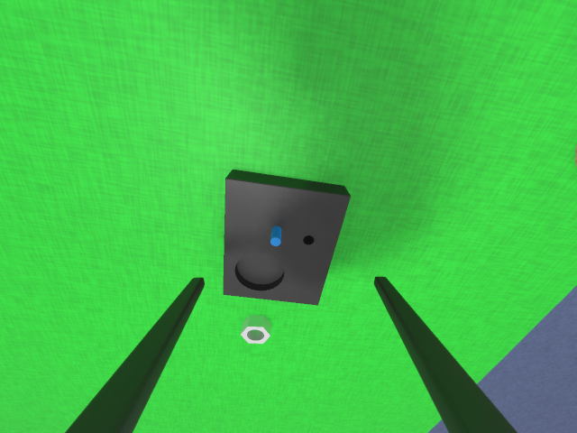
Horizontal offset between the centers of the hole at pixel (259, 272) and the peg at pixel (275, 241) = 4.1 centimeters
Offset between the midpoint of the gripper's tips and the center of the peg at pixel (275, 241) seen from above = 1.7 centimeters
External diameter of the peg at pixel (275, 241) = 0.7 centimeters
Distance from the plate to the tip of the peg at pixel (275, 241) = 1.5 centimeters
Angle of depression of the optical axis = 62°
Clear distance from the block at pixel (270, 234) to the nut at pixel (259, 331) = 4.4 centimeters
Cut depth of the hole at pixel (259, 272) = 0.7 centimeters
